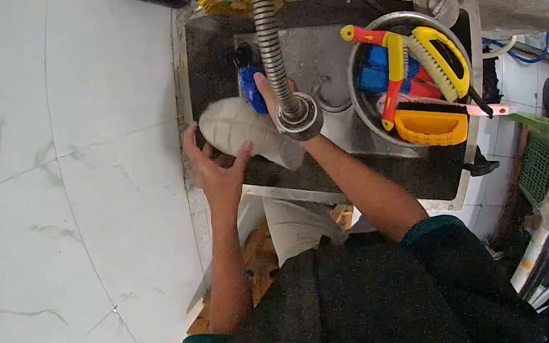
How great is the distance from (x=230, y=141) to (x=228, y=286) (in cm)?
24.0

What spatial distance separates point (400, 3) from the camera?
0.328 m

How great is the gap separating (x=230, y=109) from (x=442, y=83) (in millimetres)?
333

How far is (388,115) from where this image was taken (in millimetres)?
360

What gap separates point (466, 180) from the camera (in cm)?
39.0

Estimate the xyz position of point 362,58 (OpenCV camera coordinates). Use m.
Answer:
(0.141, -0.176, 0.359)

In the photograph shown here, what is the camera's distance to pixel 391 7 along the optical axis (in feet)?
1.095

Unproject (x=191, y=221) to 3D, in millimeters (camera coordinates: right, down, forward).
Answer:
(-211, 130, 622)

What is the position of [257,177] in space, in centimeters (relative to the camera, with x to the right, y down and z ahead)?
(-4.5, 1.6, 67.6)

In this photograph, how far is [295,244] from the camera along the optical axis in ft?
1.824

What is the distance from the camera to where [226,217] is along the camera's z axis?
40.1cm

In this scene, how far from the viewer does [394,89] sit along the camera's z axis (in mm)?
342

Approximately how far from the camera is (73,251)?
30.3cm

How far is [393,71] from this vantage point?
1.115 feet

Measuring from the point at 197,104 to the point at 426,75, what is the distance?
1.464 feet
